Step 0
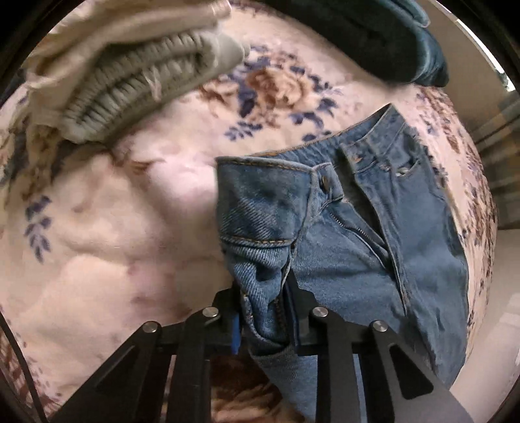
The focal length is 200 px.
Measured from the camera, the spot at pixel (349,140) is 8 in away.
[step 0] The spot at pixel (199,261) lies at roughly 6 in from the camera.
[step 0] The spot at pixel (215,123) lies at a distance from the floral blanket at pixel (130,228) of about 5 in.
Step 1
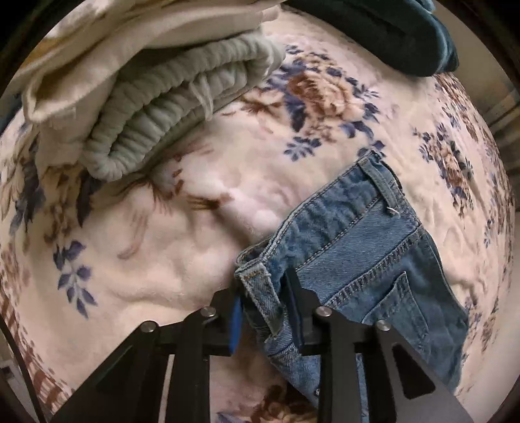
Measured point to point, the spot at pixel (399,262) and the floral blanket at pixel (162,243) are 9 in apart.
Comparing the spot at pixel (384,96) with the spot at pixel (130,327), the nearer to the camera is the spot at pixel (130,327).
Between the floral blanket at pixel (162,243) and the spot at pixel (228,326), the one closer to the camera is the spot at pixel (228,326).
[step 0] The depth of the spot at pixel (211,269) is 6 in.
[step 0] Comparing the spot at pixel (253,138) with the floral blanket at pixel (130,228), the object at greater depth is the spot at pixel (253,138).
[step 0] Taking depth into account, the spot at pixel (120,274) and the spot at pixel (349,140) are 10 in apart.
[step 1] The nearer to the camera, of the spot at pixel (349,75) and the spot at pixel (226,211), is the spot at pixel (226,211).
